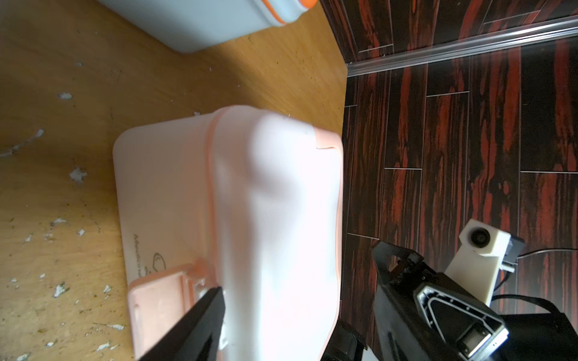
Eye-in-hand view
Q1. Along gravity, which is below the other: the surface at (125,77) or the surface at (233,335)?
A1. surface at (125,77)

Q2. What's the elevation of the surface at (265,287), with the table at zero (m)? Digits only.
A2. 0.151

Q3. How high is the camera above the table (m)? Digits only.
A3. 0.216

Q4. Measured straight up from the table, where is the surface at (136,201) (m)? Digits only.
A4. 0.036

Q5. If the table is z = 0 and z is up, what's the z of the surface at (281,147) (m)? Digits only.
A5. 0.154

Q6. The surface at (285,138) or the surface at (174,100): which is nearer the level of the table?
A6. surface at (174,100)

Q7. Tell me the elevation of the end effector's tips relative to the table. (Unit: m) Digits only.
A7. 0.174

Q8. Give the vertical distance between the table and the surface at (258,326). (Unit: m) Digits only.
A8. 0.151

